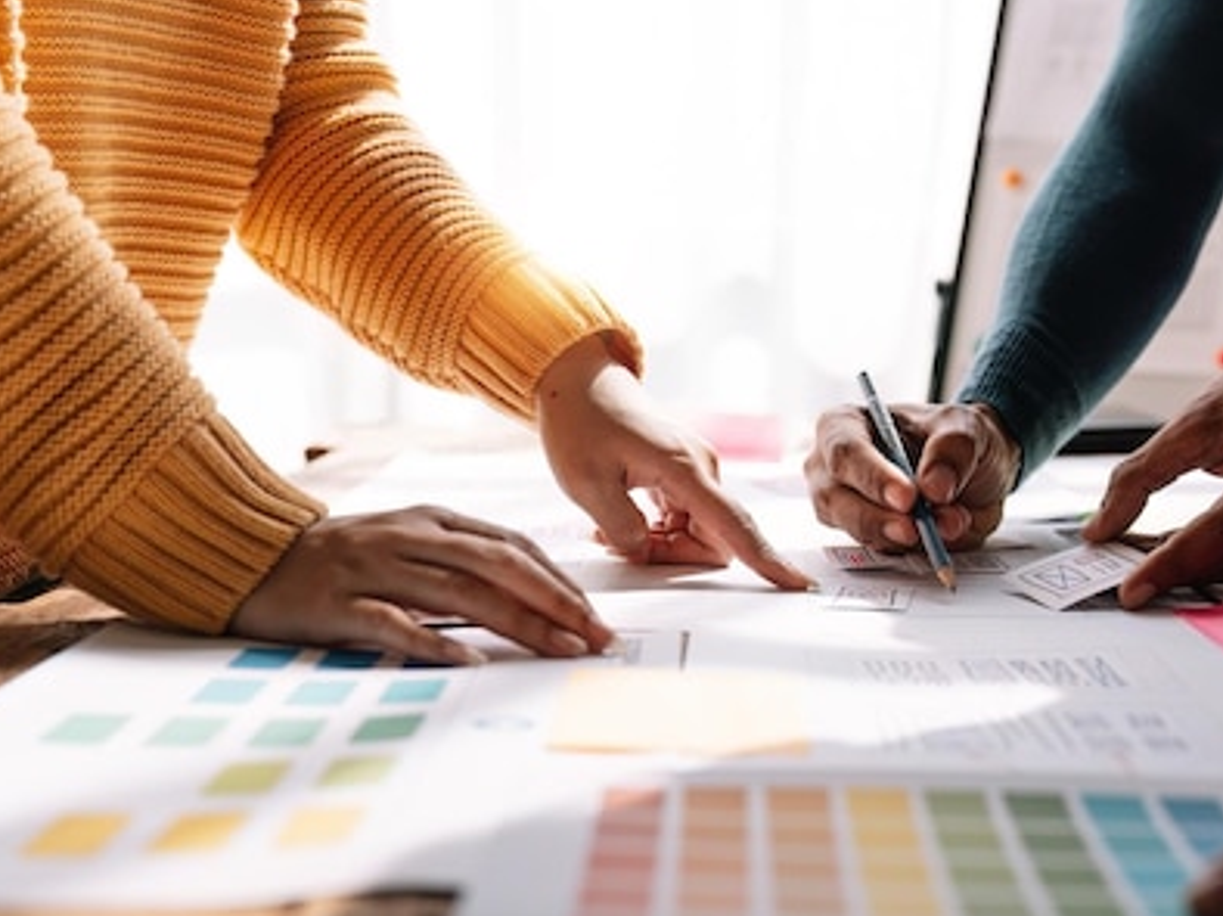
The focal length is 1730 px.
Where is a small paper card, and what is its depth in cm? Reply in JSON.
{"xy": [1075, 572], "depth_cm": 77.1}
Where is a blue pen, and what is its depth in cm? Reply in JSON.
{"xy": [907, 470], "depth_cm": 83.6}
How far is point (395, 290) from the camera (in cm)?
84.0
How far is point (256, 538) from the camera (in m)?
0.648
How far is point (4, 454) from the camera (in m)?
0.610
